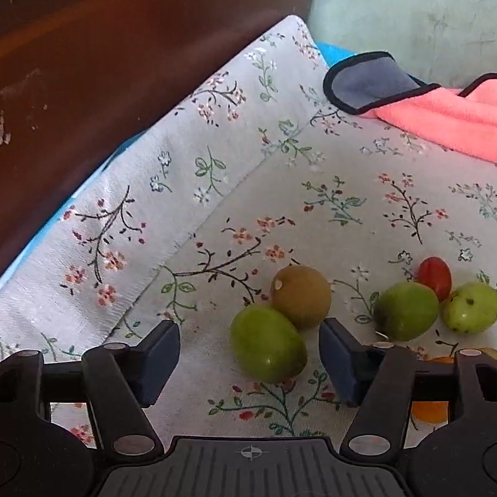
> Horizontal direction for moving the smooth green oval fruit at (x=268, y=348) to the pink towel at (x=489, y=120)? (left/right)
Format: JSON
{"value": "right"}
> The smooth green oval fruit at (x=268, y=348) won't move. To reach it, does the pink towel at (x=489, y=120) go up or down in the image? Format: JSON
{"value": "down"}
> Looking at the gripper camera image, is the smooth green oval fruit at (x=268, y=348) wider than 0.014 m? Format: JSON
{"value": true}
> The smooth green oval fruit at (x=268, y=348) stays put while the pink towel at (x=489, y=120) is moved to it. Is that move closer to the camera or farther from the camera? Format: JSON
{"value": "closer"}
